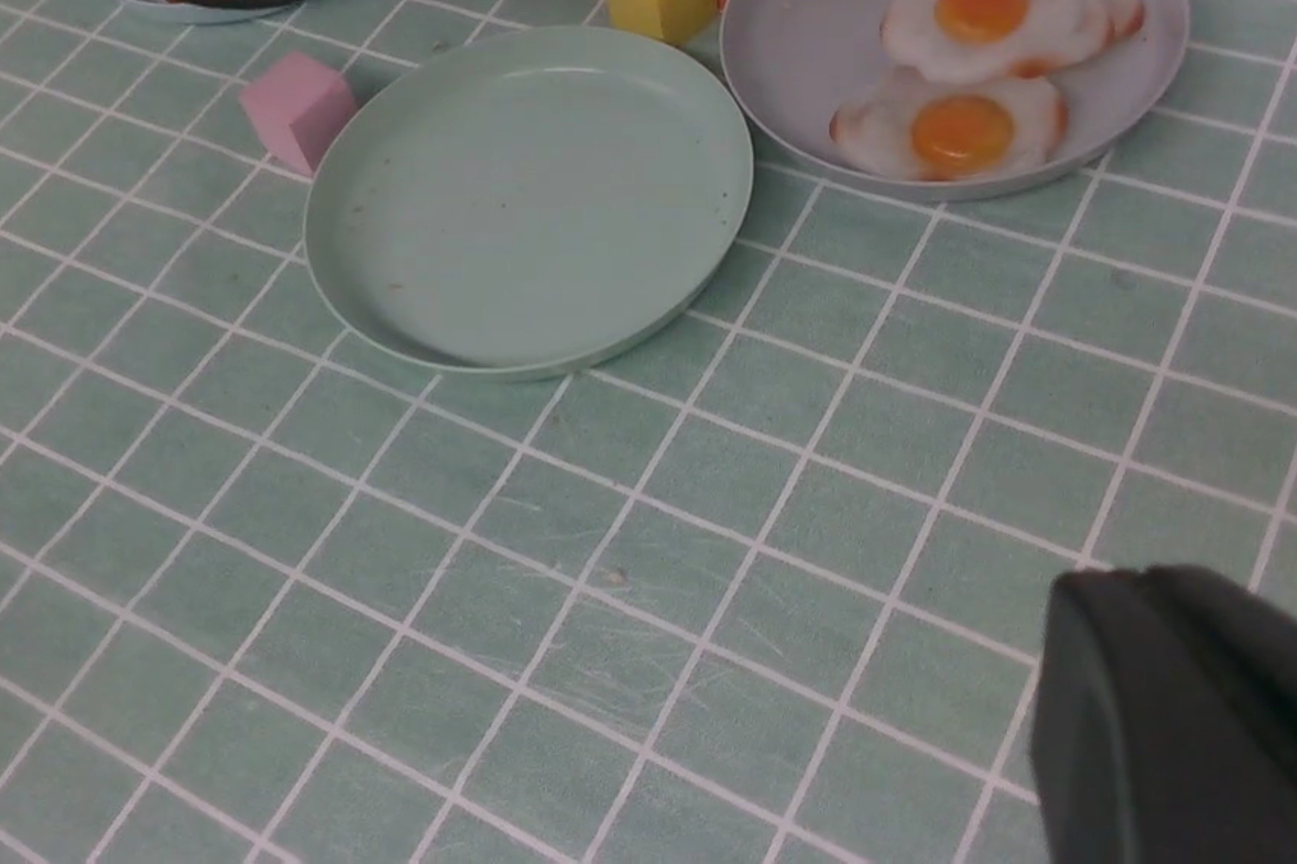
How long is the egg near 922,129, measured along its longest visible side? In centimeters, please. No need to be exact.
~9 centimeters.
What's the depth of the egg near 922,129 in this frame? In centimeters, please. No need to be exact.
~57 centimeters.
